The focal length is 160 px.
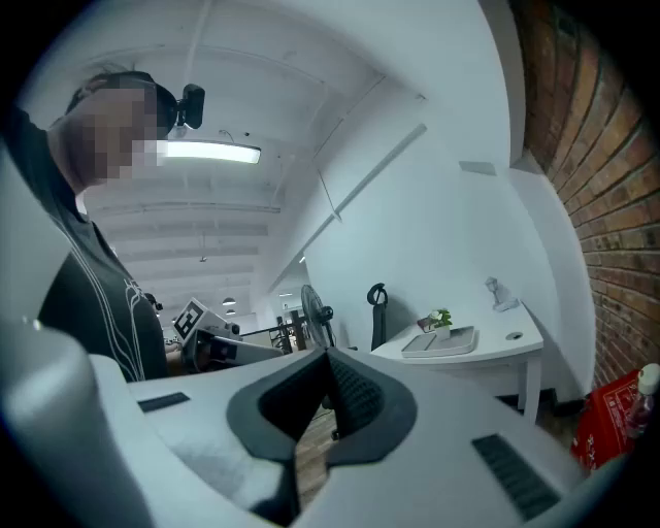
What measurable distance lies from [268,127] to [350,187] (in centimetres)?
133.4

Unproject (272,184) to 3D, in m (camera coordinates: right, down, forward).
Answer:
(-1.055, -1.517, 2.580)

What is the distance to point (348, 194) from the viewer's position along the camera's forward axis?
1568mm

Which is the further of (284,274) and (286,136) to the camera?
(284,274)

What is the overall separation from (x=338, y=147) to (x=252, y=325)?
5204 millimetres

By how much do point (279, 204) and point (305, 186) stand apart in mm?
972

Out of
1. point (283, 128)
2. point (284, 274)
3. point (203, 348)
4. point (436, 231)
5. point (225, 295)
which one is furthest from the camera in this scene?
point (225, 295)

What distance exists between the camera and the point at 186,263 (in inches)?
139.51

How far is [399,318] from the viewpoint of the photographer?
1.231 metres

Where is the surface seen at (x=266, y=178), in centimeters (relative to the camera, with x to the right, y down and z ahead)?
(-111.9, -154.2, 242.3)

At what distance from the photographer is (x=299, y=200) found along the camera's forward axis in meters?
2.417

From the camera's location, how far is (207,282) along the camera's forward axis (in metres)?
4.554

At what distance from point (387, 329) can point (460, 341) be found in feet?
2.976

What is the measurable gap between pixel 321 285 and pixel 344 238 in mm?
783

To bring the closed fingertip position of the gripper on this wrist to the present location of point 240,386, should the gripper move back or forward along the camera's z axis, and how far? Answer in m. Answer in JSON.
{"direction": "back", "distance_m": 0.048}

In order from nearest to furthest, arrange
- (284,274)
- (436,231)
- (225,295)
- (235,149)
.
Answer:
(436,231) → (235,149) → (284,274) → (225,295)

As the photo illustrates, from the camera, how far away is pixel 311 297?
63.32 inches

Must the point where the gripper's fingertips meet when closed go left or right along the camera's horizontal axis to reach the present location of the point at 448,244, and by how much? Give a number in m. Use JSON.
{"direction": "right", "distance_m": 0.806}

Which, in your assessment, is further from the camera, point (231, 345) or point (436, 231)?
point (436, 231)

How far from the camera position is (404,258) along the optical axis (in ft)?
3.865

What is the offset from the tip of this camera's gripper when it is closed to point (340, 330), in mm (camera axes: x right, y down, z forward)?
(144, 761, 1775)

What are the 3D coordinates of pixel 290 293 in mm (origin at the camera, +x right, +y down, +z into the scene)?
(-1060, 727, 4046)

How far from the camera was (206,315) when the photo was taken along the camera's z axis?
0.671ft

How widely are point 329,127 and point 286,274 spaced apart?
9.223ft

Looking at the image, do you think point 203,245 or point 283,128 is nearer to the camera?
point 283,128

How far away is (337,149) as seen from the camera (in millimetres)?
1619

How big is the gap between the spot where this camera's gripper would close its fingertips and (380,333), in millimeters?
1003
